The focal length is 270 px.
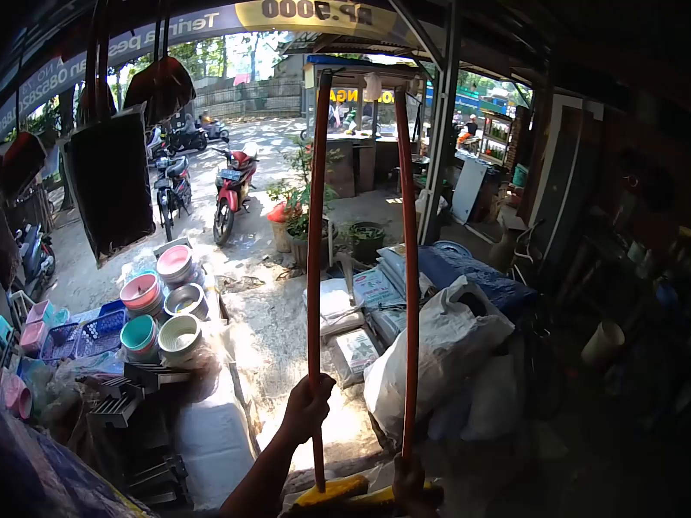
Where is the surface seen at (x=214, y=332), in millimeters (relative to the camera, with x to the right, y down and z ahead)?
(-704, 389, 1264)

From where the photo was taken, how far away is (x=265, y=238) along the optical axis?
3.004 m

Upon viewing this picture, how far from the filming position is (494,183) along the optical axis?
3.029 meters

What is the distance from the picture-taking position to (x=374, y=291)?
2063mm

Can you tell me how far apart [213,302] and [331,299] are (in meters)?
0.825

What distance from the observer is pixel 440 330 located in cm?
104.7

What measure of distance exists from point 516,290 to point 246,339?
1821mm

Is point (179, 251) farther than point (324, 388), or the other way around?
point (179, 251)

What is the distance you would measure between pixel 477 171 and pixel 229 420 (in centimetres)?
363.5

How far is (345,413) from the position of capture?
1.378 metres

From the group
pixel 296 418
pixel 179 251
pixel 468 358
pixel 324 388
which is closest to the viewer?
pixel 296 418

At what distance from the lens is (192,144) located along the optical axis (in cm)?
740.4

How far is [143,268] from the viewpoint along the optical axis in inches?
52.39

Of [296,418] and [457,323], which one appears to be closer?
[296,418]

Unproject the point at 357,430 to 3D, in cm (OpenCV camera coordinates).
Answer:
(5.8, 97.8, 129.3)

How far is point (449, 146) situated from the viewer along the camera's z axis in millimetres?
1658

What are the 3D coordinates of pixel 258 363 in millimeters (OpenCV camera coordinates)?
(-595, 703, 1643)

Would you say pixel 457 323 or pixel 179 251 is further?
pixel 179 251

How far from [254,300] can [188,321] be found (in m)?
1.004

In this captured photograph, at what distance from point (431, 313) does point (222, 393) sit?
105.6 centimetres

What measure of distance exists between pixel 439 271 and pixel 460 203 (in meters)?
2.201

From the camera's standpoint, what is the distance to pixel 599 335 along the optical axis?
4.309 feet

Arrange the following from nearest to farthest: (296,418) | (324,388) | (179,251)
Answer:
1. (296,418)
2. (324,388)
3. (179,251)
